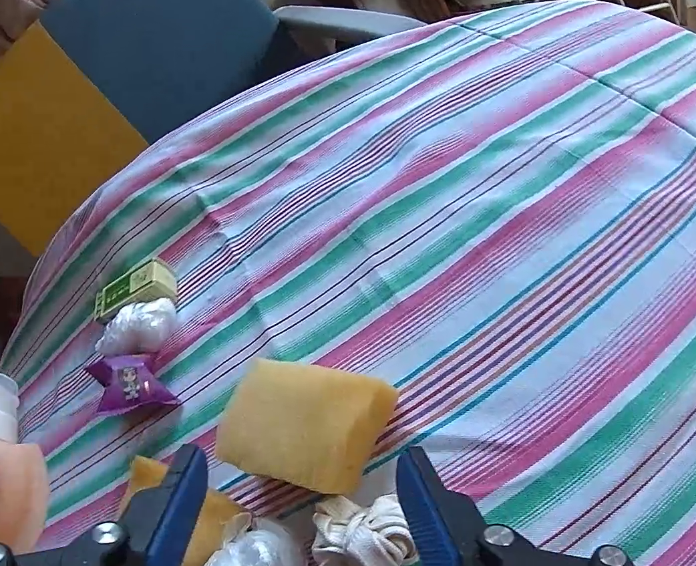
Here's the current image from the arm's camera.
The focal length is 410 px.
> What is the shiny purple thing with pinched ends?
It is a small wrapped packet, like a candy.
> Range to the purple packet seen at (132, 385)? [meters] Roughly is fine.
0.23 meters
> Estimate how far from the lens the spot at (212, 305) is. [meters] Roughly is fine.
0.29 meters
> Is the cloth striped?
Yes, it is.
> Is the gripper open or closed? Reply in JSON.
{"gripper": "open"}
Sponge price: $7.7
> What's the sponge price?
$7.7
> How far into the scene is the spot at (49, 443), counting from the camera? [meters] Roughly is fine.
0.28 meters
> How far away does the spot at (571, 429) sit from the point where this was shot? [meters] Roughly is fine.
0.15 meters
